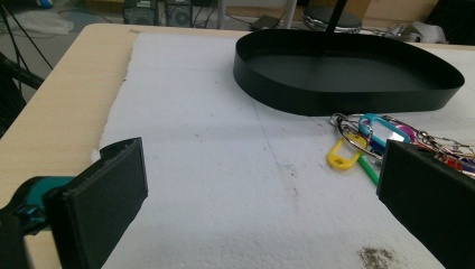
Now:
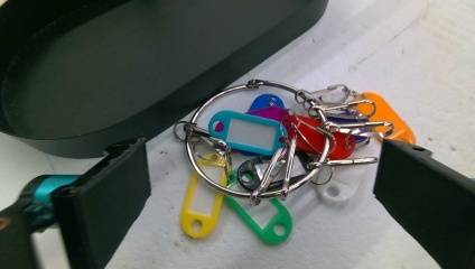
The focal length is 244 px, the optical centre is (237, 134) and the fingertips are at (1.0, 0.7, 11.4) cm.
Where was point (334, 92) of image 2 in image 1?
[447, 142]
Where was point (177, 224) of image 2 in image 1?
[323, 158]
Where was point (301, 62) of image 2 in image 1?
[421, 123]
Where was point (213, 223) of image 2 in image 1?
[349, 165]
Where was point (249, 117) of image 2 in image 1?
[388, 124]
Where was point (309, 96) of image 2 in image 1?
[429, 134]
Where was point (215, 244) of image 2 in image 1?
[347, 178]
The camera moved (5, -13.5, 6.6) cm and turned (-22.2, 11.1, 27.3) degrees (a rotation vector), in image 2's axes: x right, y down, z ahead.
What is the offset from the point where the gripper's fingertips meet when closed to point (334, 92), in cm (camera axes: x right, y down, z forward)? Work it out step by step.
In image 1: (447, 142)
Lens distortion: small
With the camera's turn undone = (447, 142) rotated by (22.2, -11.1, -27.3) degrees = (357, -37)
Parallax in y = -37 - 92 = -129 px
Pixels from centre = -37 - 134 = -171 px
Depth = (focal length × move down - pixels from centre × move ahead) / parallax = (244 × (-13.5) - (-171) × 6.6) / (-129) = (-3294 - (-1128.6)) / (-129) = -2165.4 / (-129) = 16.8 cm
Right of the camera = (x - centre x) × depth / focal length = (334 - 237) × 16.8 / 244 = 6.7 cm
Down from the camera = (y - centre y) × depth / focal length = (92 - 134) × 16.8 / 244 = -2.9 cm
From the fingertips = (right, down, depth) - fingertips = (6.7, -2.9, 16.8) - (1.0, 0.7, 11.4) = (5.7, -3.6, 5.4) cm
If I closed now, would that point be between the fingertips? no
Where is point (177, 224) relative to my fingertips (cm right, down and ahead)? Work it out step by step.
In image 1: (323, 158)
Lens distortion: small
With the camera's turn undone = (323, 158) rotated by (22.2, -11.1, -27.3) degrees = (256, 33)
Parallax in y = 33 - 224 = -191 px
Pixels from centre = 33 - 134 = -101 px
Depth = (focal length × move down - pixels from centre × move ahead) / parallax = (244 × (-13.5) - (-101) × 6.6) / (-191) = (-3294 - (-666.6)) / (-191) = -2627.4 / (-191) = 13.8 cm
Right of the camera = (x - centre x) × depth / focal length = (177 - 237) × 13.8 / 244 = -3.4 cm
Down from the camera = (y - centre y) × depth / focal length = (224 - 134) × 13.8 / 244 = 5.1 cm
From the fingertips = (right, down, depth) - fingertips = (-3.4, 5.1, 13.8) - (1.0, 0.7, 11.4) = (-4.4, 4.4, 2.4) cm
If I closed now, would that point be between the fingertips? no
